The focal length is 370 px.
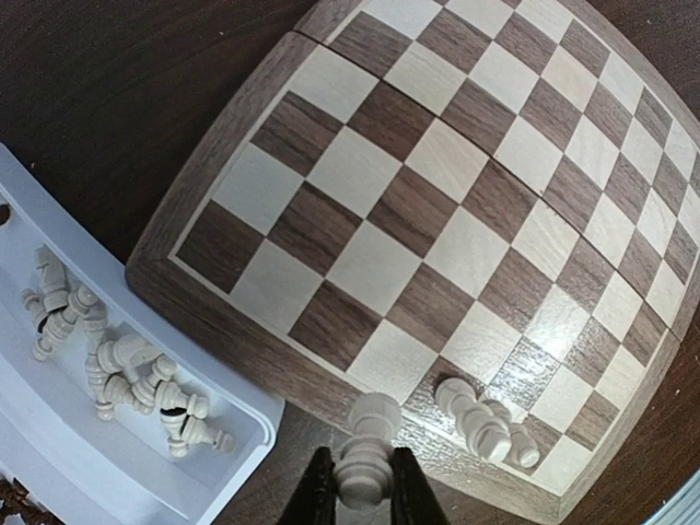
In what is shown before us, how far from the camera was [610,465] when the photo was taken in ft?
0.658

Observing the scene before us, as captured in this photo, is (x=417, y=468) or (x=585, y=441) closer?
(x=417, y=468)

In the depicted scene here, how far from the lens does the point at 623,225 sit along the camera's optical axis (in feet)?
0.537

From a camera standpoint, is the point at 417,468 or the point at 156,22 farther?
the point at 156,22

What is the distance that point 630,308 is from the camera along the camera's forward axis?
16.6 centimetres

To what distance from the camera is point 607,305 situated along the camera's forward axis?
16.5 centimetres

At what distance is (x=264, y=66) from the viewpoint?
0.484ft

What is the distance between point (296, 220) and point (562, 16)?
19.2cm

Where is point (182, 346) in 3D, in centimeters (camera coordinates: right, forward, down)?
(-7.7, 14.5, 3.1)

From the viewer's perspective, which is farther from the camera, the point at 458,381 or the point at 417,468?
the point at 458,381

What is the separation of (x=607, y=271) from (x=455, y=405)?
0.354 feet

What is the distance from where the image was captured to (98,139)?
167 mm

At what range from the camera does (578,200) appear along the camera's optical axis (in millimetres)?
161

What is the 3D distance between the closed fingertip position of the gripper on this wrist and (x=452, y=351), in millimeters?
81

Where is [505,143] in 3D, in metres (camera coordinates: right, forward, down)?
(0.068, 0.157, -0.061)

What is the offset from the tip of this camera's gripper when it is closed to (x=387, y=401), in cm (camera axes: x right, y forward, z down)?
(0.8, 2.9, -0.9)

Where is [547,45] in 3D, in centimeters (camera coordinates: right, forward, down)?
(10.2, 15.6, -12.4)

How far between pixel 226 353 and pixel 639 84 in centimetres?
27.7

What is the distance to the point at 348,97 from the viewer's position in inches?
5.95

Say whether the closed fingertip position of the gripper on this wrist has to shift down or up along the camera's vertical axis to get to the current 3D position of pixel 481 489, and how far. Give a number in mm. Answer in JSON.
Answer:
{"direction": "down", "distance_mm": 62}

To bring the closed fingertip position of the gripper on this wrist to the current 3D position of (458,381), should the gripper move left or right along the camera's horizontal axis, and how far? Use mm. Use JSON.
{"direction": "right", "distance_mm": 43}

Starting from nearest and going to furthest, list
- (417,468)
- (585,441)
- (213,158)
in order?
1. (417,468)
2. (213,158)
3. (585,441)

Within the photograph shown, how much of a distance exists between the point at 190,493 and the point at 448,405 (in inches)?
5.80

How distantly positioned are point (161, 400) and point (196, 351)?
41mm

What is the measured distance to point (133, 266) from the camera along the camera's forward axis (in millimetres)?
149

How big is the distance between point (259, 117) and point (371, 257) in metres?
0.079

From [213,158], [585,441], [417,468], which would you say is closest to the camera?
[417,468]
